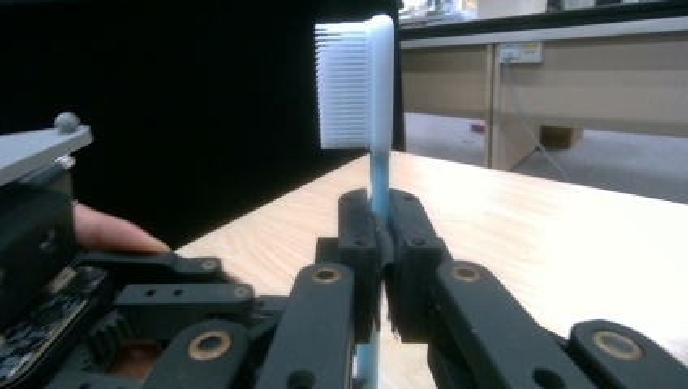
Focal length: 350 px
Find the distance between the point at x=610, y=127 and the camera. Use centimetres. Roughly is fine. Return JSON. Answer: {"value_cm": 134}
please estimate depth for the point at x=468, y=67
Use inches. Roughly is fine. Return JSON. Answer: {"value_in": 63}
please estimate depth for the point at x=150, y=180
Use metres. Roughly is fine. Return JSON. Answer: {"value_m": 0.84}
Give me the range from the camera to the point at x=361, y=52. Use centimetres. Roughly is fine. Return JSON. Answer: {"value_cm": 9}
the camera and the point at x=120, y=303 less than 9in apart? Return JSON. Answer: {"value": true}
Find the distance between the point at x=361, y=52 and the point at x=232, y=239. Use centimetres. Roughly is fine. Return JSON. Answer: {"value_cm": 41}
